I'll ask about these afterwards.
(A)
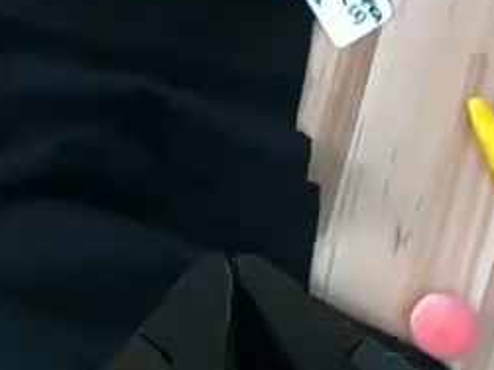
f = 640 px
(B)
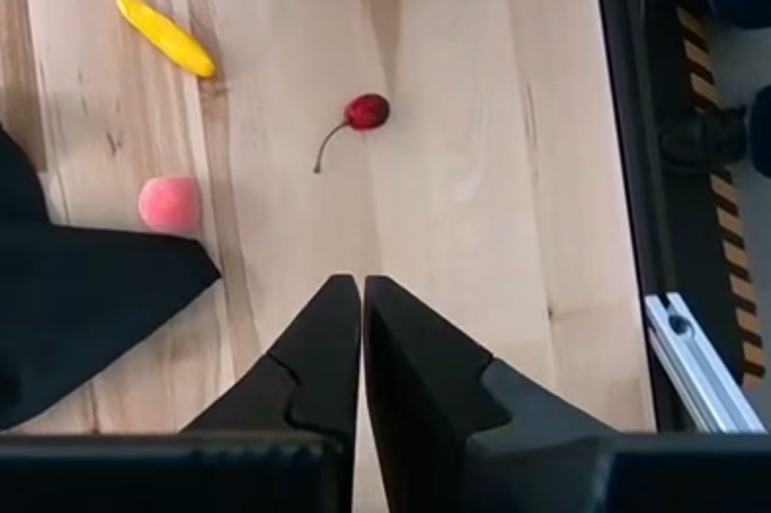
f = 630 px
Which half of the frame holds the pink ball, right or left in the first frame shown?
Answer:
right
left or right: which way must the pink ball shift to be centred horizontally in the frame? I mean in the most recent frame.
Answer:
right
